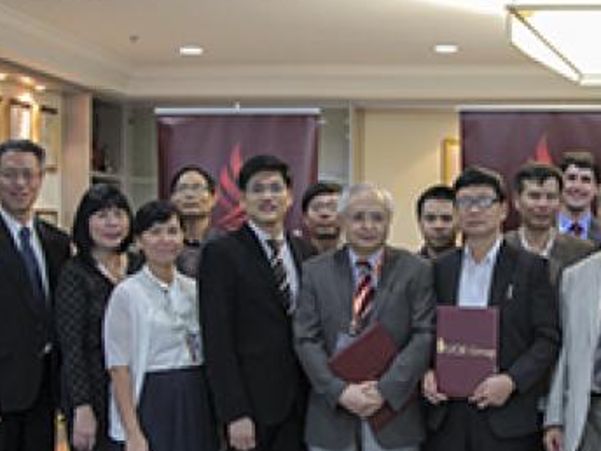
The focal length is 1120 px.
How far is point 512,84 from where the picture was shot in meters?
8.74

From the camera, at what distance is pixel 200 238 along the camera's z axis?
5081mm

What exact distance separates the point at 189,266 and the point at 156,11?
2.62 m

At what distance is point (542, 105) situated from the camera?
342 inches

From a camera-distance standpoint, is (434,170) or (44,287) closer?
(44,287)

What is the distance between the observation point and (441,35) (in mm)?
7342

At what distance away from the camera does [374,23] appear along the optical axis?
7003mm

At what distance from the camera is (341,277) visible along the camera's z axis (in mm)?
3864

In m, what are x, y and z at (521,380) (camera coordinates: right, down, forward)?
(0.73, 0.51, 3.64)

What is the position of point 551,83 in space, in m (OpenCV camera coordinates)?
(1.97, -1.12, 8.71)

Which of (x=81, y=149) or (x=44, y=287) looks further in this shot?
(x=81, y=149)

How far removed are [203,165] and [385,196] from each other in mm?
4116

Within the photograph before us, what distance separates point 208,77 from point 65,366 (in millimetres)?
5230

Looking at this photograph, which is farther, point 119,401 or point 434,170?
point 434,170

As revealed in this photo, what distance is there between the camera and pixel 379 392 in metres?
3.74

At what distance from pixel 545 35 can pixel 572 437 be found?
9.26ft

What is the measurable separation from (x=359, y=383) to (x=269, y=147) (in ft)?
14.4

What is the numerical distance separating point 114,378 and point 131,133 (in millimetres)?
5886

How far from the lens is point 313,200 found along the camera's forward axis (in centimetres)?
438

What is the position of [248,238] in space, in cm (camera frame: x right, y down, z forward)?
(-18, 5, 404)

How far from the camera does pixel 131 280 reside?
3.99 meters
